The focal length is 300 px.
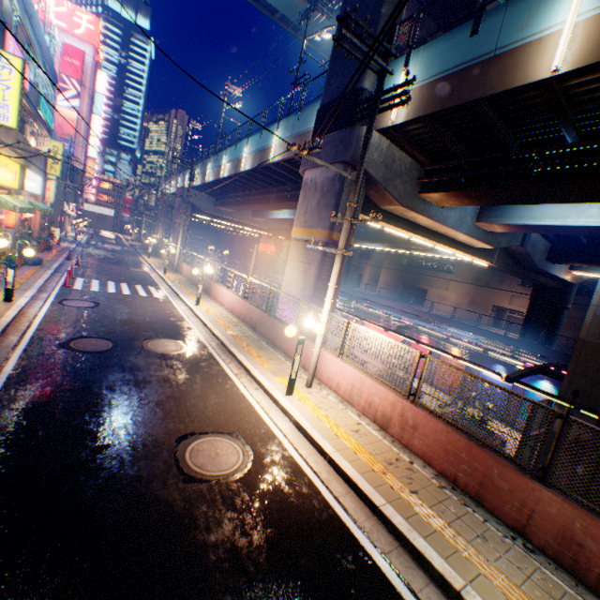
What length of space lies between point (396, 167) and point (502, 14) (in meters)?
5.36

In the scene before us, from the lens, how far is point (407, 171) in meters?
13.4

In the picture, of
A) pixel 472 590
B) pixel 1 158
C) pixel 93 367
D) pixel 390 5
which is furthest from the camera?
pixel 1 158

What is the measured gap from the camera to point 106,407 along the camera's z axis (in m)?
6.31

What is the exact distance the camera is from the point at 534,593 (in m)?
4.07

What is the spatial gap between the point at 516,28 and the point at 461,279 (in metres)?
47.3

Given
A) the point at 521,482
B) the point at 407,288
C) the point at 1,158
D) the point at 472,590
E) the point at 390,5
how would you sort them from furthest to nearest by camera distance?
the point at 407,288, the point at 1,158, the point at 390,5, the point at 521,482, the point at 472,590

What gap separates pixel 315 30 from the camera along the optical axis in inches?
1021

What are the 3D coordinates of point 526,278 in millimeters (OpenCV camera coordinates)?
(20471, -1907, 27125)

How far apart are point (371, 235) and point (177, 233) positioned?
2525 cm

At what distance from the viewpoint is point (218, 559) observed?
3.81 metres

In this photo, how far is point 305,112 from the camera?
54.6 ft

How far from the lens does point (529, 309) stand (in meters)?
32.5

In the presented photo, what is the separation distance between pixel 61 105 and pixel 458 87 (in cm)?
5988

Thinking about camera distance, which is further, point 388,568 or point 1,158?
point 1,158

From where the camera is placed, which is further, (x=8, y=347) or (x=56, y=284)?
(x=56, y=284)

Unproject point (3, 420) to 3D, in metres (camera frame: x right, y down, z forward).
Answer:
(-5.25, 2.13, 5.31)

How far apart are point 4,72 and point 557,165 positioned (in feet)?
63.3

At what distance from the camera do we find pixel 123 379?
24.8 ft

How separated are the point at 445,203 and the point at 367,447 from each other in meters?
12.6

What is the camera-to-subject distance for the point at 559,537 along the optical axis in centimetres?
459

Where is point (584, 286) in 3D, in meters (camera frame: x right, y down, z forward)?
(35.63, -1.70, 37.56)
